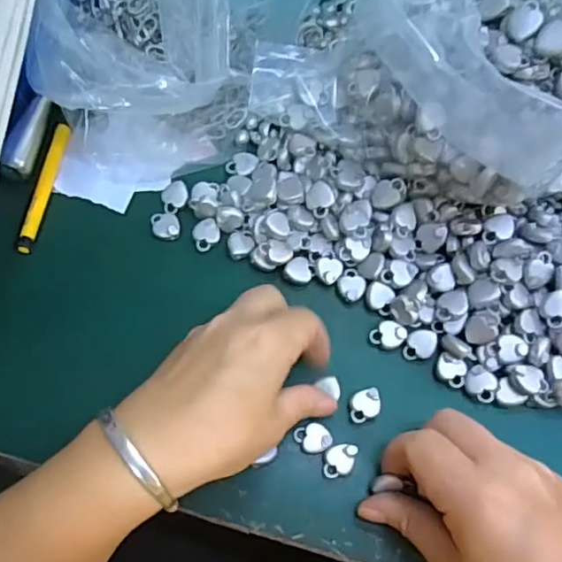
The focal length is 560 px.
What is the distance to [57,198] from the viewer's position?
1.158ft

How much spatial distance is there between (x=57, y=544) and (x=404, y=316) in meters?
0.217

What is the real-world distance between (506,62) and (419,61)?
4.5cm

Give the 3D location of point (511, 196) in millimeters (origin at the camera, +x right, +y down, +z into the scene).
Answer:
(123, -43, 325)

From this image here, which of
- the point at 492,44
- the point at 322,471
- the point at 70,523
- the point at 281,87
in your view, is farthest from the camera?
the point at 281,87

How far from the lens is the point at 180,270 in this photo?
34.2 cm

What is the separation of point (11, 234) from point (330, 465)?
23.5 centimetres

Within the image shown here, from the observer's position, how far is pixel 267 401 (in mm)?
252

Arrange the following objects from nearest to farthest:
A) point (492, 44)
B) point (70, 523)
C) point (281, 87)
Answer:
point (70, 523), point (492, 44), point (281, 87)

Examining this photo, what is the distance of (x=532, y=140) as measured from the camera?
320mm

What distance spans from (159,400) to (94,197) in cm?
17.0

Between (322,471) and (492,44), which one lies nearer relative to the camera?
(322,471)

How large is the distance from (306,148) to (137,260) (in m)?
0.124

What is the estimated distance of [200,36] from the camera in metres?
0.344

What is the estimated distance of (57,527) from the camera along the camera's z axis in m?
0.219

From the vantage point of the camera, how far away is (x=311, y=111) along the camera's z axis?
363 millimetres

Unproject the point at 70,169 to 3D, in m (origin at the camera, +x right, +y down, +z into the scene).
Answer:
(-0.136, -0.070, 0.361)

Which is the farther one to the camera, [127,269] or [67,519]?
[127,269]

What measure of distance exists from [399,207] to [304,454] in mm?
153

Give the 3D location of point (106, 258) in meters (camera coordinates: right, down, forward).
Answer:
(-0.108, -0.013, 0.341)

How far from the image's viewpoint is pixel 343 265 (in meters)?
0.342

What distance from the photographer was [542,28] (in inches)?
12.74
